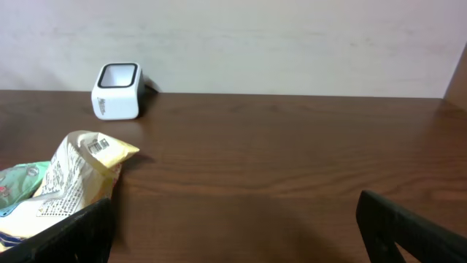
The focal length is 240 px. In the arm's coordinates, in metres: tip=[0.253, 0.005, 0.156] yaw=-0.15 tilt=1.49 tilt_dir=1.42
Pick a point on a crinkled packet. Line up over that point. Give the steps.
Crinkled packet: at (83, 170)
Going straight down, the gripper lands: below the image
Error right in the image: about -0.157 m
Error up in the image: about 0.132 m
Image right, in the arm's axes = (cos(yaw), sin(yaw)) = (cos(-0.15), sin(-0.15)) = (0.989, -0.149)
Image up, in the arm's axes = (-sin(yaw), cos(yaw)) = (0.149, 0.989)
Move = error right * image right + error up * image up = -0.157 * (0.989, -0.149) + 0.132 * (0.149, 0.989) = (-0.136, 0.154) m
Goal = tip + move = (0.253, 0.005) + (-0.136, 0.154) = (0.117, 0.159) m
Distance to move = sqrt((-0.136)^2 + 0.154^2) = 0.205 m
Lined up before moving (within 0.02 m)? 0.205 >= 0.02, so no
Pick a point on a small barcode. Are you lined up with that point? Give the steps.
Small barcode: at (99, 145)
Going straight down, the gripper lands: below the image
Error right in the image: about -0.177 m
Error up in the image: about 0.201 m
Image right, in the arm's axes = (cos(yaw), sin(yaw)) = (cos(-0.15), sin(-0.15)) = (0.989, -0.149)
Image up, in the arm's axes = (-sin(yaw), cos(yaw)) = (0.149, 0.989)
Move = error right * image right + error up * image up = -0.177 * (0.989, -0.149) + 0.201 * (0.149, 0.989) = (-0.145, 0.225) m
Goal = tip + move = (0.253, 0.005) + (-0.145, 0.225) = (0.108, 0.230) m
Distance to move = sqrt((-0.145)^2 + 0.225^2) = 0.268 m
Lined up (within 0.02 m)? 0.268 >= 0.02, so no
